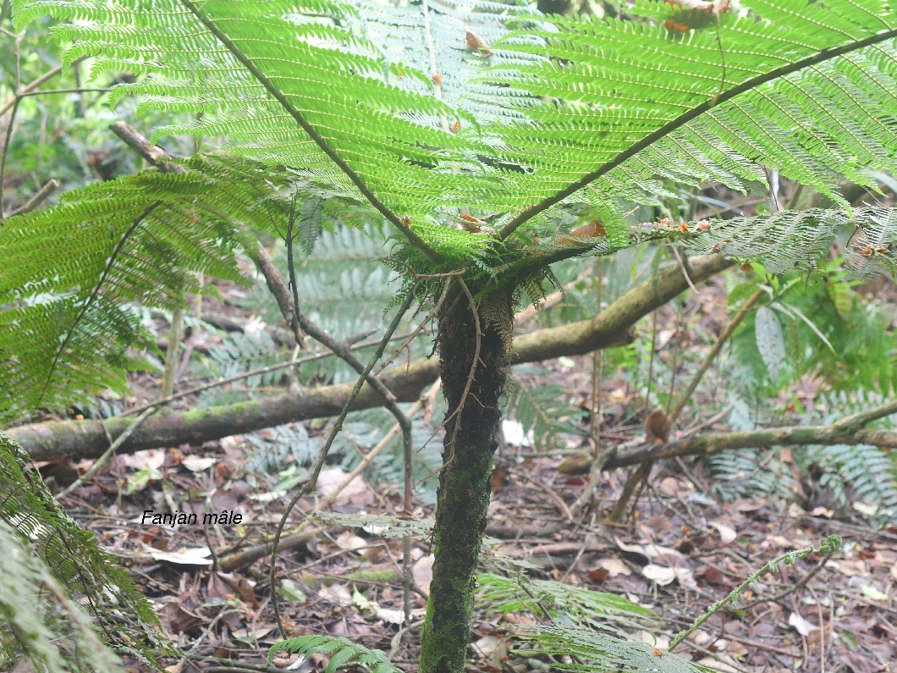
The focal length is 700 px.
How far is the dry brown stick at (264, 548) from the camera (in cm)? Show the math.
Edges: (220, 567), (321, 529)
Real size ~ 29.6 cm
Size in pixels = sqrt((321 - 220)**2 + (567 - 529)**2) = 108 px
Distance from the camera = focal length * real size / size in pixels = 700 * 29.6 / 108 = 191.9 cm
